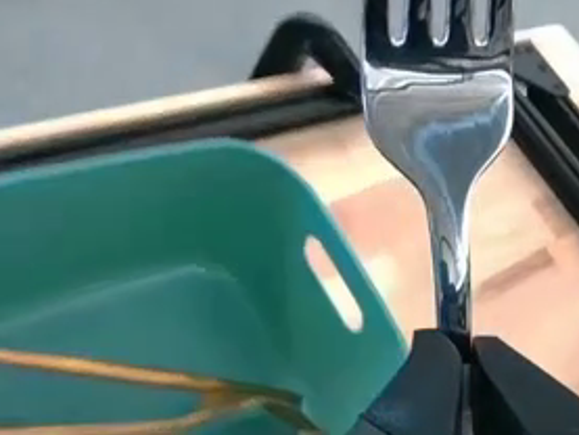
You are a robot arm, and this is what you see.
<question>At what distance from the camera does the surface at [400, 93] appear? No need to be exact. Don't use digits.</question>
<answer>Ten centimetres</answer>
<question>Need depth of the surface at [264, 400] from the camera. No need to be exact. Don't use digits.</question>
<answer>Thirty centimetres</answer>
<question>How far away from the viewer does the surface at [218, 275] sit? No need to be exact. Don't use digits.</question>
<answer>Thirty-five centimetres</answer>
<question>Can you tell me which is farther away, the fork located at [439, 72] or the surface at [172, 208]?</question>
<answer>The surface at [172, 208]</answer>
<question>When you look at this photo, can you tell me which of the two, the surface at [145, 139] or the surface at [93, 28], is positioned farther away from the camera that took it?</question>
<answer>The surface at [93, 28]</answer>
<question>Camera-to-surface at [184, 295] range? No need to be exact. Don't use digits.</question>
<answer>Thirty-four centimetres</answer>
